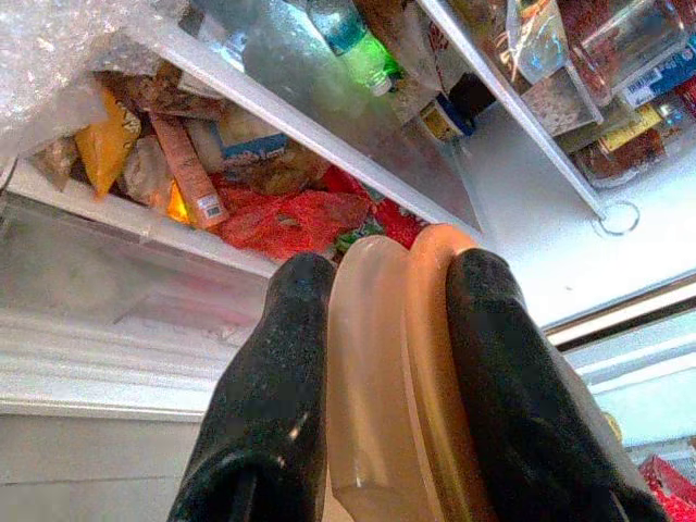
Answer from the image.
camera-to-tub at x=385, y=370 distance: 7.3 cm
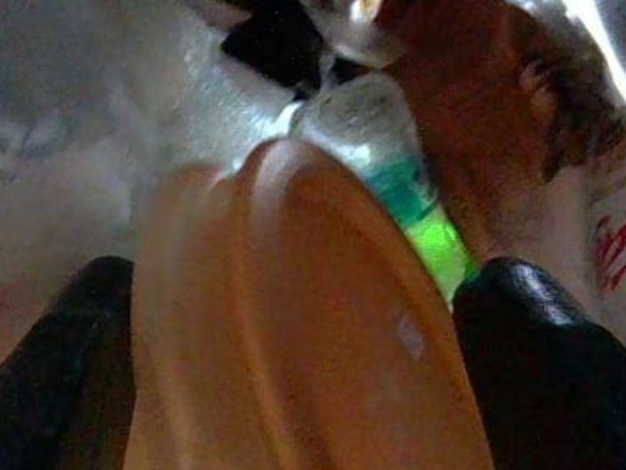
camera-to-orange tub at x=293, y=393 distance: 7.5 cm
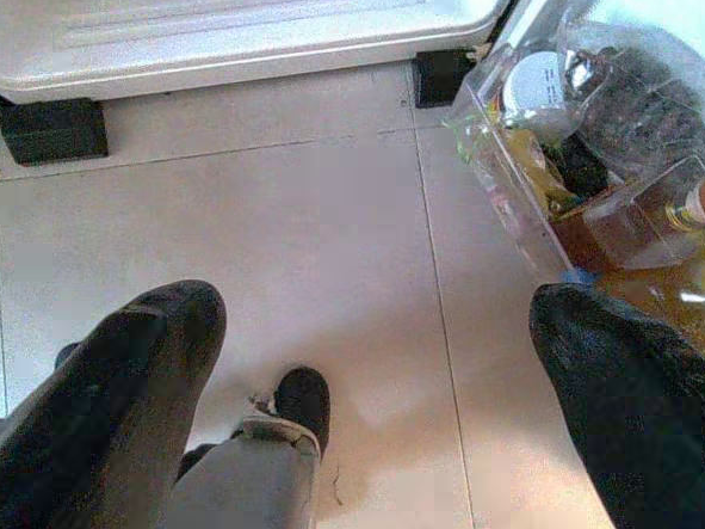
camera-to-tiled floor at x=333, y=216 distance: 63.4 cm
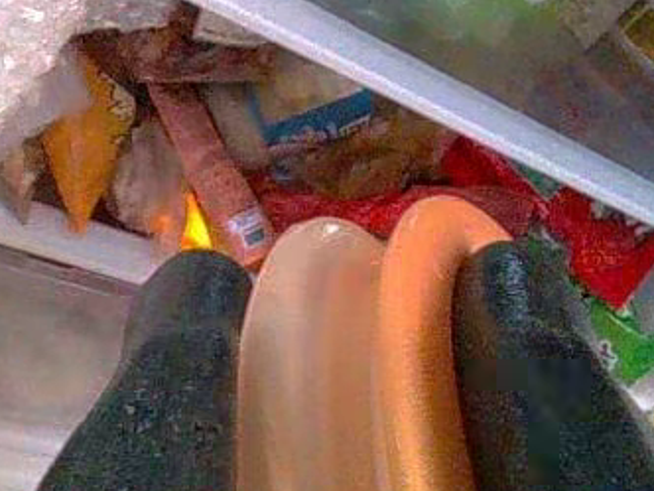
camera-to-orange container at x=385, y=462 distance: 7.1 cm
